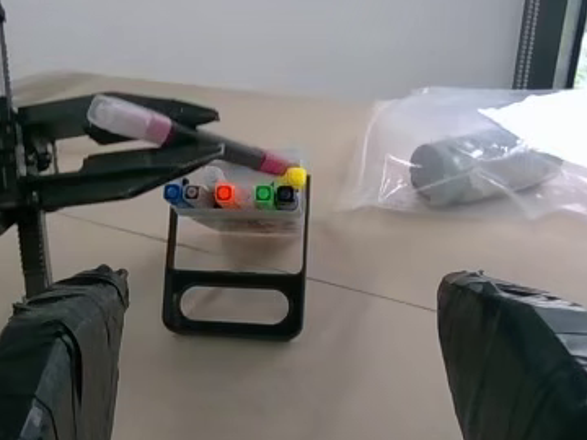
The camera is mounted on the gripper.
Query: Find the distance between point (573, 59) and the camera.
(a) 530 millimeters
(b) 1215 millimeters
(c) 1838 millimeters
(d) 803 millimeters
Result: (d)
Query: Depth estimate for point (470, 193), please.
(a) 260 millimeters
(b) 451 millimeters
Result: (b)
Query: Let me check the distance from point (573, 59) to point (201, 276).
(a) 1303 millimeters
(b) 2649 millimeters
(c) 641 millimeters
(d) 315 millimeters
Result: (c)
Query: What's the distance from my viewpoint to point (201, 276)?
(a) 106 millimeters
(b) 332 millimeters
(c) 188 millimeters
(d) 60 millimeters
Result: (b)
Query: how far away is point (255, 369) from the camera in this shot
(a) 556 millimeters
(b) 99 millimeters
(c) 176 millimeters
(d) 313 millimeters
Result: (d)
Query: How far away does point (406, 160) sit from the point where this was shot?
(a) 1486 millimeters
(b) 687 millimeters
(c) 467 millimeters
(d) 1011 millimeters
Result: (c)
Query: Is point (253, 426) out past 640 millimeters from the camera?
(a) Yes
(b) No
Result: (b)
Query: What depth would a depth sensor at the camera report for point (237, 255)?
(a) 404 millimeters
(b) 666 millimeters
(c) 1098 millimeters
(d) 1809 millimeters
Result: (a)
